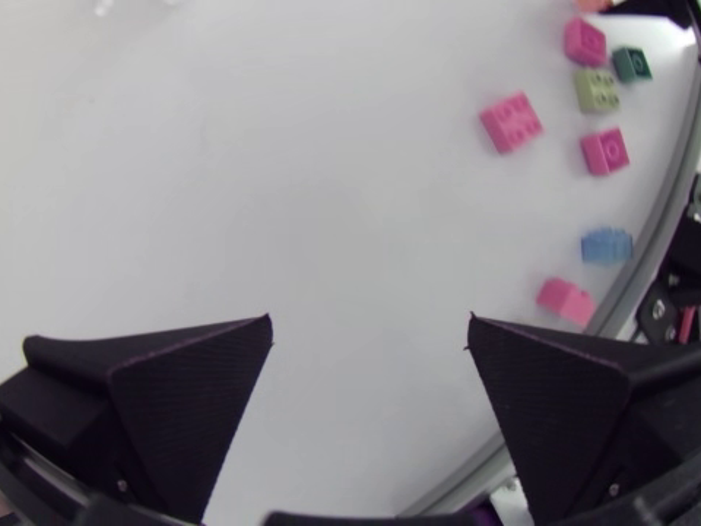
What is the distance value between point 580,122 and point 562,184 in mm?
56

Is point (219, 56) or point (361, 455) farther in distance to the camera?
point (361, 455)

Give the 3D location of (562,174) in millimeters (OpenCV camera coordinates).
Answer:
(156, -63, 201)

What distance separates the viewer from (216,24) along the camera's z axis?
17.5 cm

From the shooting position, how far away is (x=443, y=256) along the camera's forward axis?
209 mm

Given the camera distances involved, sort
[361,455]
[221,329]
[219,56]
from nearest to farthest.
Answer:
[221,329] → [219,56] → [361,455]

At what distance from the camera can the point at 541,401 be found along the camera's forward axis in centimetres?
6.3

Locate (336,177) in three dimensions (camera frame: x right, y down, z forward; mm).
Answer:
(-9, -52, 199)

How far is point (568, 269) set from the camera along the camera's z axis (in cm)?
21.4

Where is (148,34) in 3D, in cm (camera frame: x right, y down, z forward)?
(-16.0, -17.0, 17.3)

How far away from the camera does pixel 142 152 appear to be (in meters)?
0.19

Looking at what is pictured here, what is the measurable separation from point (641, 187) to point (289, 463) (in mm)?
388

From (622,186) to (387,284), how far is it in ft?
0.71

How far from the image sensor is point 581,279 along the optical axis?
21.6cm

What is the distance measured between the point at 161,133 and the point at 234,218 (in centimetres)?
8.3

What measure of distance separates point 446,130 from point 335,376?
0.18m

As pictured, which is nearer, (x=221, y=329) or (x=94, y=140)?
(x=221, y=329)

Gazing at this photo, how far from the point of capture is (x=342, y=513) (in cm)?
25.1

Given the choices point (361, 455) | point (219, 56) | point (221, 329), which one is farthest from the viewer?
point (361, 455)

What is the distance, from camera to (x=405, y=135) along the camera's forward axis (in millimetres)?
195

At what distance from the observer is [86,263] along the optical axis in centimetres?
20.6

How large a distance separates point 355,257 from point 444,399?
0.13 metres

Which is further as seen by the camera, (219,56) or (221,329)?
(219,56)
